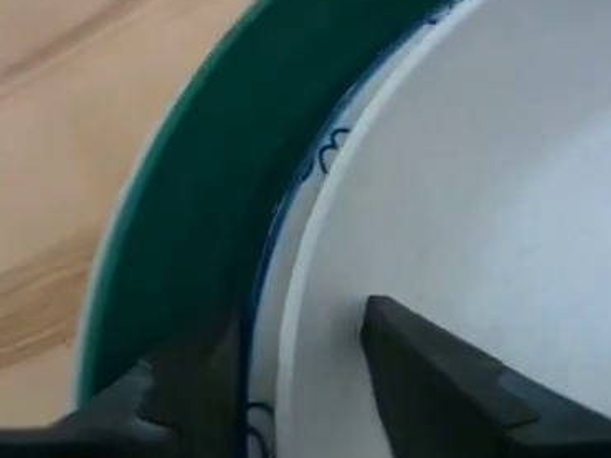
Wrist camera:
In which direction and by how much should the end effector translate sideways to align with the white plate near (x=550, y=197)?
Right: 54 mm.
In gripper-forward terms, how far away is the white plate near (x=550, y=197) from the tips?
15 mm.
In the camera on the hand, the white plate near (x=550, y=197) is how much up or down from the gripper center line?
Up: 21 mm.
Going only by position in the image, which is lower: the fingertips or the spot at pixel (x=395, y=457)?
The spot at pixel (x=395, y=457).
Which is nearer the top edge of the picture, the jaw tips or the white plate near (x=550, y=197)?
The white plate near (x=550, y=197).
